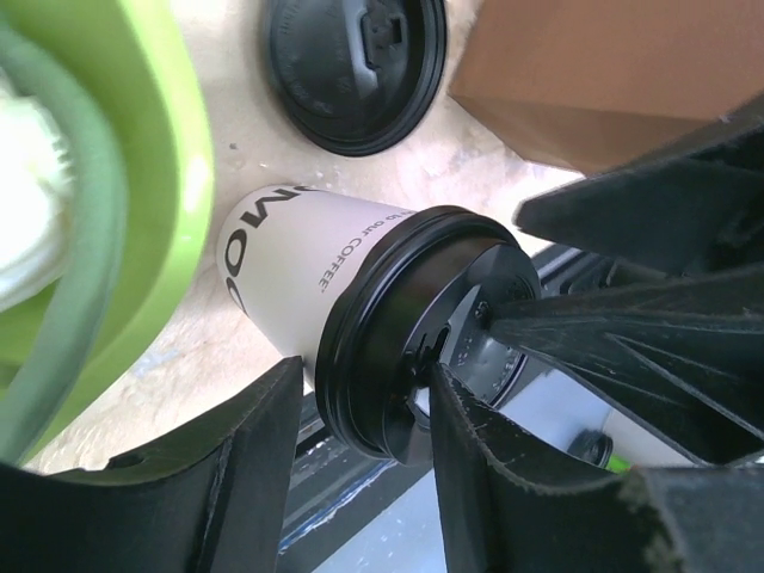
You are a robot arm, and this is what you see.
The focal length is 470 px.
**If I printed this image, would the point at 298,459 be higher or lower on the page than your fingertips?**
Lower.

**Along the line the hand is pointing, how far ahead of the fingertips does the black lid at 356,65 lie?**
Approximately 139 millimetres.

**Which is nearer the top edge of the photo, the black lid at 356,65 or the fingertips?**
The black lid at 356,65.

